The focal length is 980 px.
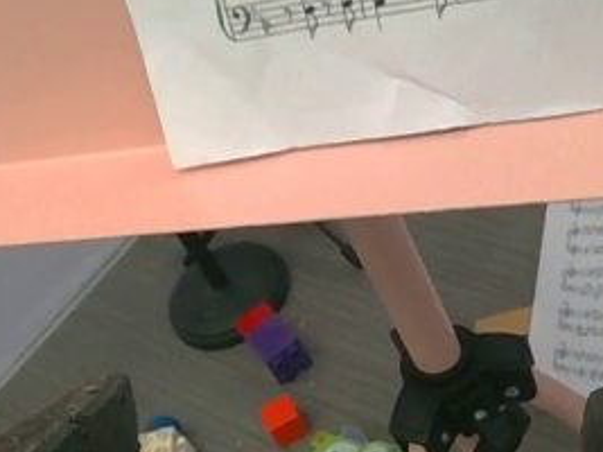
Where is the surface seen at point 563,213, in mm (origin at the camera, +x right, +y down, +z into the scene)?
(213, -10, 778)

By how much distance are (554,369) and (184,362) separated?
0.33 m

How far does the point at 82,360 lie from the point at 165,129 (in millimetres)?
711

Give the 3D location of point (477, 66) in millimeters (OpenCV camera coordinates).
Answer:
(35, -31, 192)

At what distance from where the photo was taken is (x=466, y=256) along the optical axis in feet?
2.61

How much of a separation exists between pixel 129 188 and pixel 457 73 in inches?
3.10

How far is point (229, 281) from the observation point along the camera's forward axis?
857 millimetres

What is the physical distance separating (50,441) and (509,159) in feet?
0.35

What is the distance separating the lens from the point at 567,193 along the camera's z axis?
0.17 meters

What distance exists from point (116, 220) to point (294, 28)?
0.185 ft

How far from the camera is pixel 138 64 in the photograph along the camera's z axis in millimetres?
223

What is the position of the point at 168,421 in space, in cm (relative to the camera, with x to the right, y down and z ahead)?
(-10.4, 15.5, 77.7)

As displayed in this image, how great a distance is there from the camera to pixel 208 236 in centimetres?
89.6

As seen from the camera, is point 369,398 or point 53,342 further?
point 53,342

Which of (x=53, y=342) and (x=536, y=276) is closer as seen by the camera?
(x=536, y=276)

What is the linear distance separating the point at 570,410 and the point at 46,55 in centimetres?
25.0

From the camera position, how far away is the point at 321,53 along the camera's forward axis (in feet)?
0.66

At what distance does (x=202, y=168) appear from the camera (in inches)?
8.67

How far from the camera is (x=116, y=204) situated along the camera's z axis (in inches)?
8.66

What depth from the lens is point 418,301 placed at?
33.9 cm
